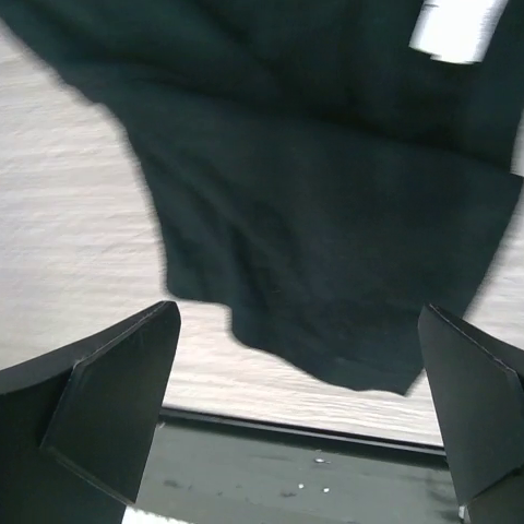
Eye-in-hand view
Should the gripper head left in the camera's view if it wants to get sideways closer to the small white tag near column 453, row 28? -> no
If only the left half of the picture were kept, would the small white tag near column 453, row 28 be cropped out? -> yes
